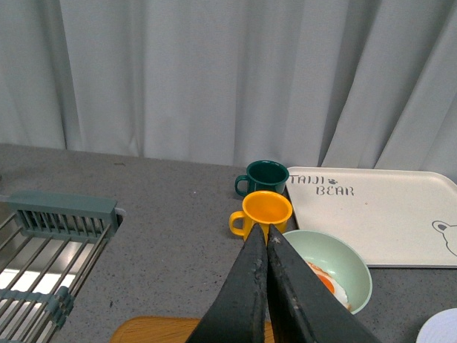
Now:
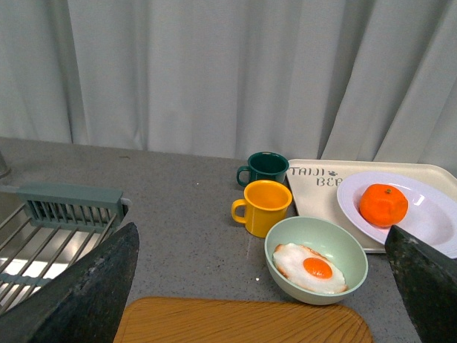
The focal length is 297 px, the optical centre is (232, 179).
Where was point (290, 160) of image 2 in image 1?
[289, 168]
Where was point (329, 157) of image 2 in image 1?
[329, 165]
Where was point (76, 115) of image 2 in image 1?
[69, 120]
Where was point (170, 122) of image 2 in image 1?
[166, 128]
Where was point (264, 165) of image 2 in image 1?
[263, 175]
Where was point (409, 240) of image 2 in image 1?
on the gripper
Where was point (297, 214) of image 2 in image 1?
[297, 227]
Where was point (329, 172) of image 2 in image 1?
[329, 180]
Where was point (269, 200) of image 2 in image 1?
[269, 212]
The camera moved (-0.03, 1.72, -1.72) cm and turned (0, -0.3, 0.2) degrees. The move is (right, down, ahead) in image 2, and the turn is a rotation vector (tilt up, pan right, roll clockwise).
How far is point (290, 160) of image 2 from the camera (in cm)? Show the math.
Same point in image 1: (289, 168)
Lens distortion: small
Without the rotation = (289, 168) rotated by (0, 0.3, -0.2) degrees = (291, 168)
Shift in y = 168 - 160 = 8 px, too small to triangulate
Depth ~ 67.6 cm
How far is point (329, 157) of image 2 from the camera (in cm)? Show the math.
Same point in image 1: (329, 165)
Lens distortion: small
Without the rotation = (329, 165) rotated by (0, 0.3, -0.2) degrees = (331, 165)
Shift in y = 165 - 157 = 8 px, too small to triangulate
Depth ~ 68.0 cm
